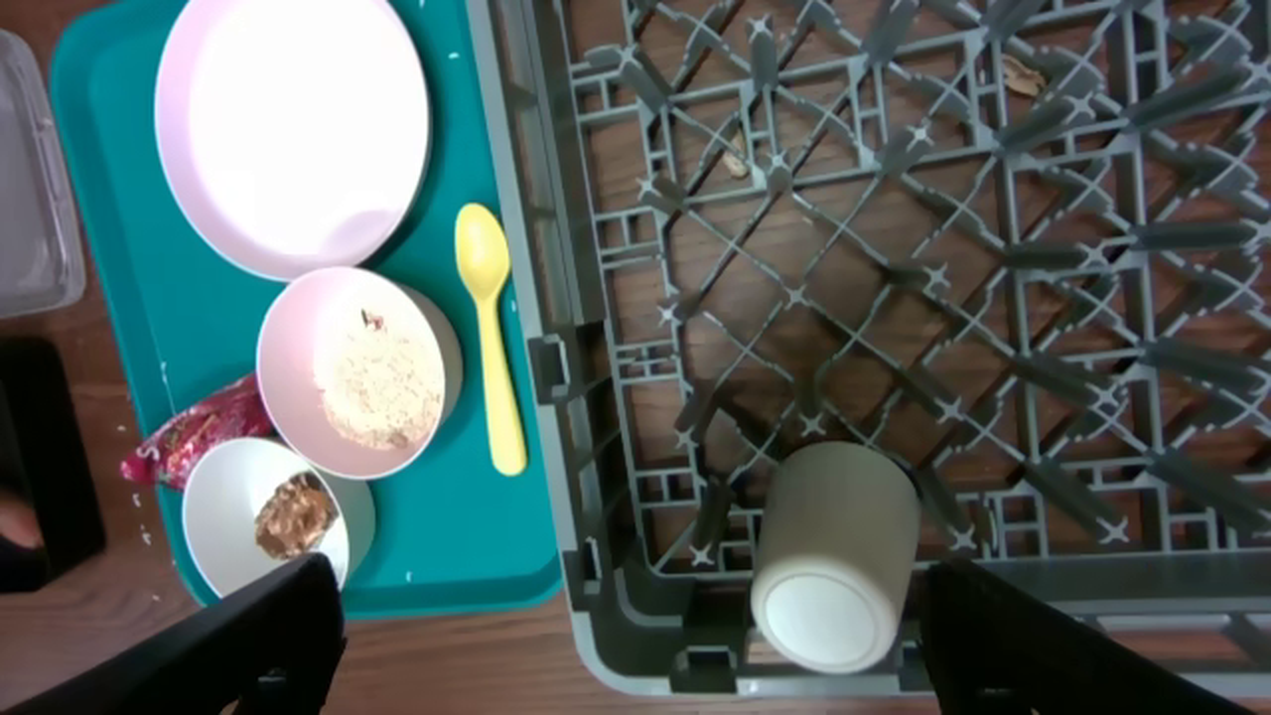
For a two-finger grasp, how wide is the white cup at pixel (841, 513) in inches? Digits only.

2.4

